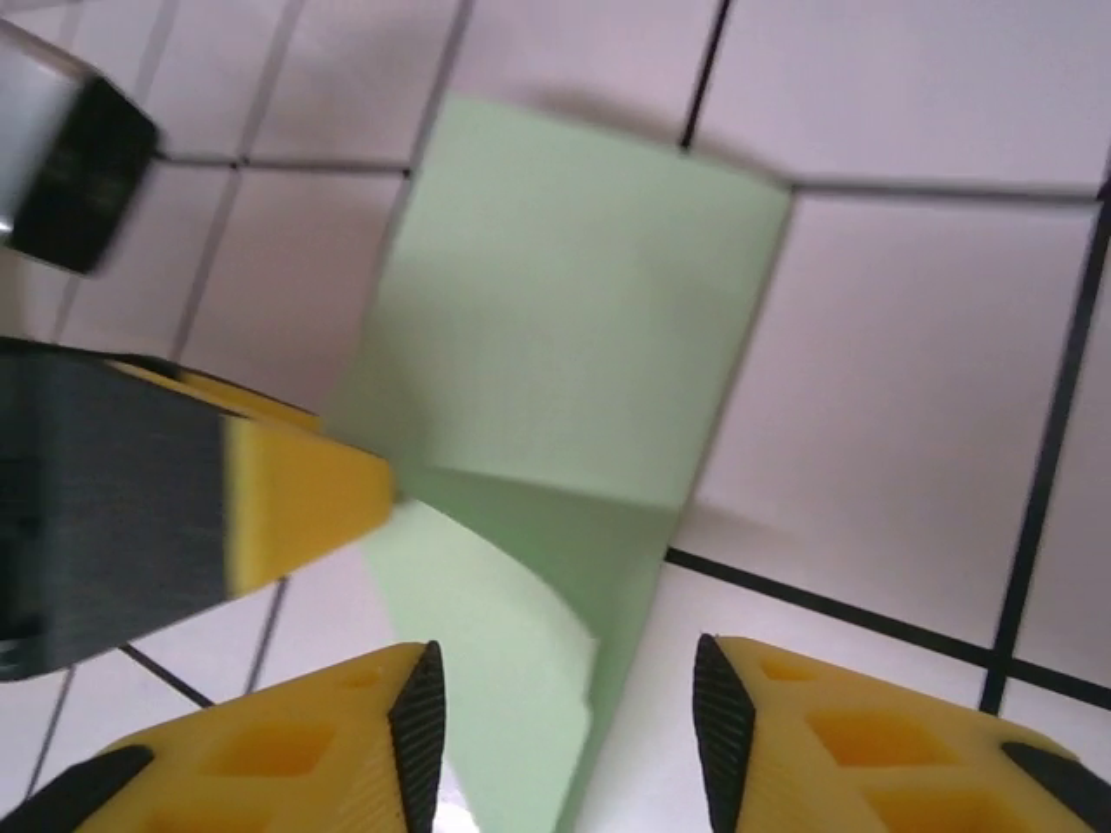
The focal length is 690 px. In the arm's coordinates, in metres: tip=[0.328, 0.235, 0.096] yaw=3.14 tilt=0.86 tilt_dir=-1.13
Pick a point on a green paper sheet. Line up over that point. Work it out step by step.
Green paper sheet: at (539, 377)
Spot straight below the gripper: (722, 653)
Offset right in the image ≈ -0.041 m
Offset up in the image ≈ 0.072 m
Image right, in the arm's axes = (cos(yaw), sin(yaw)) = (cos(3.14), sin(3.14)) = (-1.000, 0.002)
Image up, in the arm's axes = (-sin(yaw), cos(yaw)) = (-0.002, -1.000)
Move = offset right × image right + offset up × image up = -0.041 × (-1.000, 0.002) + 0.072 × (-0.002, -1.000) = (0.041, -0.072) m
Goal = tip + move = (0.328, 0.235) + (0.041, -0.072) = (0.369, 0.163) m
Distance to move = √(0.041² + (-0.072)²) = 0.083 m
Already lined up (within 0.02 m)? 0.083 ≥ 0.02, so no
